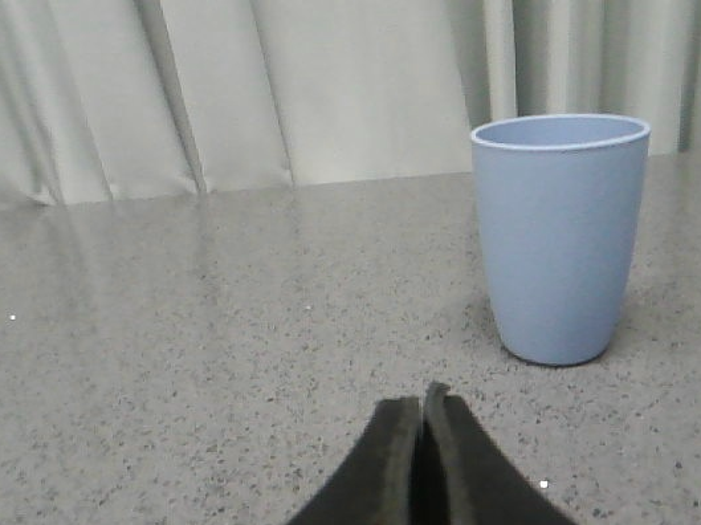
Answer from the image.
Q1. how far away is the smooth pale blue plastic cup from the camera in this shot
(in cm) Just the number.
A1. 25.8

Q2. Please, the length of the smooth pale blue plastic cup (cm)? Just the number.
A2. 12.2

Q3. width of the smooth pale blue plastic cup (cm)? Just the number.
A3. 6.7

